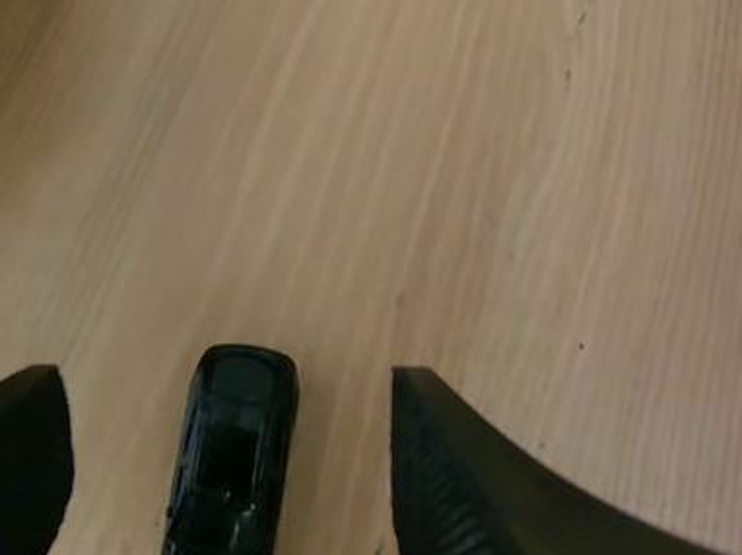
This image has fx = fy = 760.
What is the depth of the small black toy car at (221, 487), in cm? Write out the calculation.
Physical span ≈ 2.7 cm
Endpoints: (174, 480), (283, 498)
Apparent span = sqrt((283 - 174)^2 + (498 - 480)^2) = 110 px
Depth = focal length * physical span / apparent span = 760 * 2.7 / 110 = 18.7 cm
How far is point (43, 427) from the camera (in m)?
0.113
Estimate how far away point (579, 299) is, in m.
0.218
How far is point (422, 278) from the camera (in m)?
0.219
